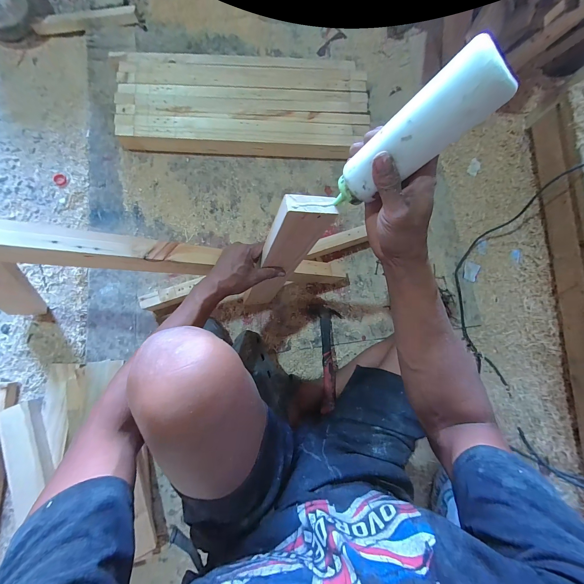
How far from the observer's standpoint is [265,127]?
2.437ft

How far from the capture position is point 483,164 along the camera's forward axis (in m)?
0.828

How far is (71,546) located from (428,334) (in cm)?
39.7

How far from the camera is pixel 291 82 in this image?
762mm

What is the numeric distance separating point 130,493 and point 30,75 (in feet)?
4.047

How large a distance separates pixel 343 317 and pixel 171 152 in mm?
711

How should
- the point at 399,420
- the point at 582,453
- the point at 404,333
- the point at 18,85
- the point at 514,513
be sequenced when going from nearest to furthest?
the point at 514,513, the point at 404,333, the point at 399,420, the point at 582,453, the point at 18,85

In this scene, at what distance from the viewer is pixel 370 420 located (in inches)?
20.09

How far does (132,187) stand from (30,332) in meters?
0.478

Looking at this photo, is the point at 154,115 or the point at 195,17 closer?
the point at 154,115

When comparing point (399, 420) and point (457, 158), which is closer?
point (399, 420)

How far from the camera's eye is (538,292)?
748mm

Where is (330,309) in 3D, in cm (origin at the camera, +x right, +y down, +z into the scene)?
(10.9, 5.1, 72.4)

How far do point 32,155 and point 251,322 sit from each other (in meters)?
0.835

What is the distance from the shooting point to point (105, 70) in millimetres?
774

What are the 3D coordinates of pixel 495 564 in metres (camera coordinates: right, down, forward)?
(0.147, 0.197, 0.184)

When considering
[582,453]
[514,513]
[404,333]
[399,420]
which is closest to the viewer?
[514,513]

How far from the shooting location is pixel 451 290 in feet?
2.488

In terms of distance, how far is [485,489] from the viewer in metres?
0.238

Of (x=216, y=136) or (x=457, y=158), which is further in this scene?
(x=457, y=158)

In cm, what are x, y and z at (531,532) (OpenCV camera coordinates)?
(18.7, 18.9, 20.0)

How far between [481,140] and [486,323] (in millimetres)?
599

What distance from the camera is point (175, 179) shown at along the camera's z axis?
0.767 m
